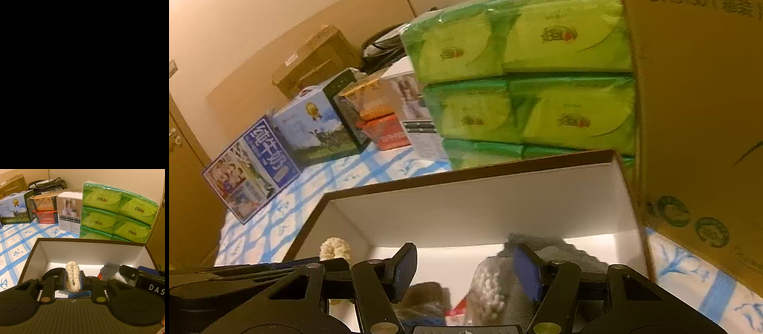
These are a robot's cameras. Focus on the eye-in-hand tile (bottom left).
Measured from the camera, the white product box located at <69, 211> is 38cm away.
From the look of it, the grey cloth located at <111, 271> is 30cm from the camera.
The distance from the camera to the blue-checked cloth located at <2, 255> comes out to 33cm.
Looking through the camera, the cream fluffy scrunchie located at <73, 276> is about 15cm away.
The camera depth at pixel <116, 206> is 27cm.
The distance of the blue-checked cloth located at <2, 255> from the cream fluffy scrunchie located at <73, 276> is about 40cm.
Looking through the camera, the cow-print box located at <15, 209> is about 45cm away.
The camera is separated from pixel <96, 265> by 34cm.
